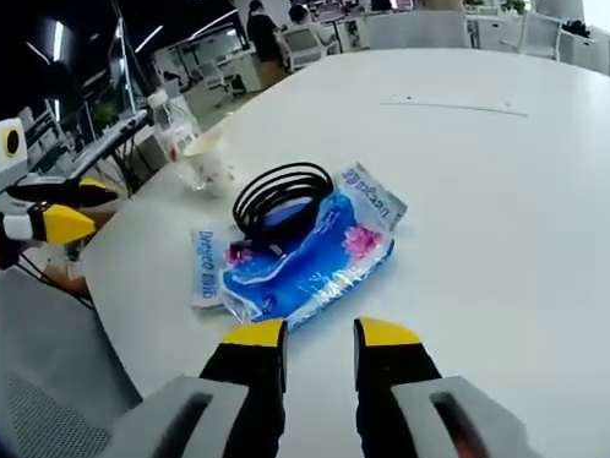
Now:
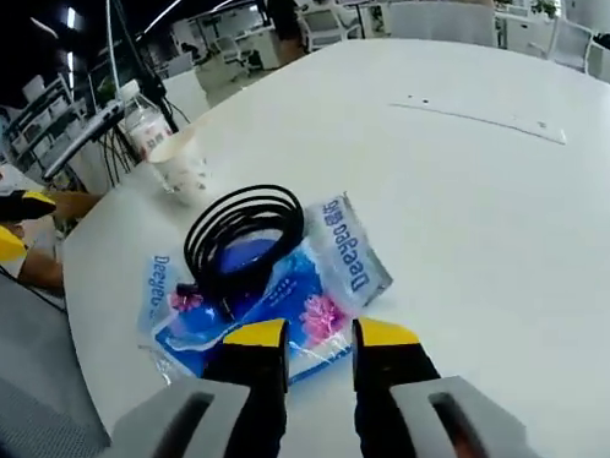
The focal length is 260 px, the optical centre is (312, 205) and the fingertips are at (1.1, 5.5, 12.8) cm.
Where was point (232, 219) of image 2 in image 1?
[268, 194]
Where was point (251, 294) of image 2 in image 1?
[299, 235]
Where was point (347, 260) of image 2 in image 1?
[371, 200]
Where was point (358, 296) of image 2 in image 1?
[385, 222]
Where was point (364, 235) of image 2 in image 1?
[380, 185]
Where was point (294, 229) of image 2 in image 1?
[323, 191]
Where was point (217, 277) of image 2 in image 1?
[265, 230]
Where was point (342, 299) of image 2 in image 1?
[374, 224]
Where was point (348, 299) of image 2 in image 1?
[379, 223]
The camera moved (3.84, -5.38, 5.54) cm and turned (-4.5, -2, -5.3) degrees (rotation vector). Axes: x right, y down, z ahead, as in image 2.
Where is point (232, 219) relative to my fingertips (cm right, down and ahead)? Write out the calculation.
In image 1: (268, 194)
Lens distortion: small
Without the rotation = (268, 194) rotated by (4.5, 2, 5.3) degrees = (279, 170)
Shift in y = 170 - 219 = -49 px
Pixels from centre = 170 - 205 = -35 px
Depth = (focal length · move down - pixels from centre · move ahead) / shift = (260 · (-5.38) - (-35) · 5.54) / (-49) = (-1398.8 - (-193.9)) / (-49) = -1204.9 / (-49) = 24.6 cm
Right of the camera ≈ -7.9 cm
Down from the camera ≈ 1.5 cm
Offset = (right, down, depth) - fingertips = (-7.9, 1.5, 24.6) - (1.1, 5.5, 12.8) = (-9.0, -4.0, 11.8) cm
Between the fingers? no
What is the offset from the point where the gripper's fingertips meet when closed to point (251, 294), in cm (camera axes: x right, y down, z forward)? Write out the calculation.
In image 1: (299, 235)
Lens distortion: too large to triangulate
Estimated depth ≈ 17.3 cm
Right of the camera ≈ -4.3 cm
Down from the camera ≈ 6.4 cm
Offset = (right, down, depth) - fingertips = (-4.3, 6.4, 17.3) - (1.1, 5.5, 12.8) = (-5.4, 0.9, 4.5) cm
Between the fingers? no
